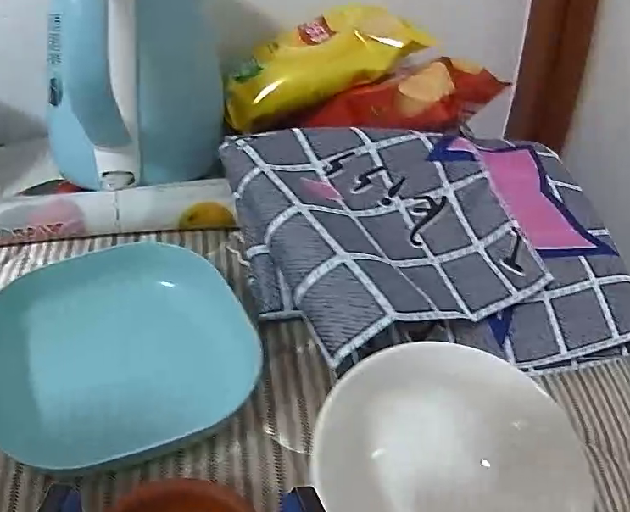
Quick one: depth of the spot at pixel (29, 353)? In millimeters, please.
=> 251
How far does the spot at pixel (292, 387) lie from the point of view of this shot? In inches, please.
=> 10.5
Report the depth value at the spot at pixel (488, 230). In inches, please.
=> 13.1
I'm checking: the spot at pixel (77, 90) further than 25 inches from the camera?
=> no
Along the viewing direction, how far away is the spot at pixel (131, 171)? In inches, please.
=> 14.0
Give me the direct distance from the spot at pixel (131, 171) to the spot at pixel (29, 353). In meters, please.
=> 0.157
